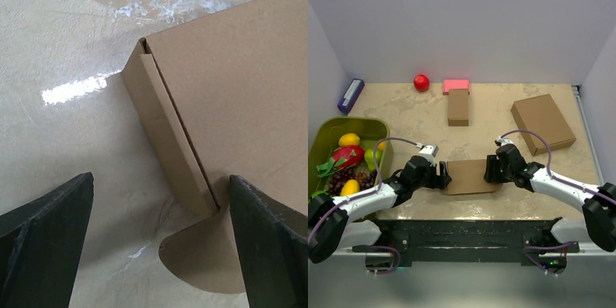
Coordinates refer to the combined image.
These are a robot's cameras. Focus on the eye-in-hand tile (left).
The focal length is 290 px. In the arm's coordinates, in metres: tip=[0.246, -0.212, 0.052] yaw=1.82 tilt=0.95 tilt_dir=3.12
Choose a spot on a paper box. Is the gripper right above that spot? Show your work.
Paper box: pixel (269, 78)
Spot straight below the gripper: (139, 175)
Gap right in the image ≈ 0.061 m
Gap up in the image ≈ 0.057 m
Image right, in the arm's axes = (cos(yaw), sin(yaw)) = (cos(1.82), sin(1.82)) = (-0.247, 0.969)
Image up, in the arm's axes = (-sin(yaw), cos(yaw)) = (-0.969, -0.247)
Move = gap right × image right + gap up × image up = 0.061 × (-0.247, 0.969) + 0.057 × (-0.969, -0.247) = (-0.070, 0.045) m
New position = tip + move = (0.246, -0.212) + (-0.070, 0.045) = (0.176, -0.167) m
Length of the move = √((-0.070)² + 0.045²) = 0.083 m
Lined up (within 0.02 m)? 0.083 ≥ 0.02, so no
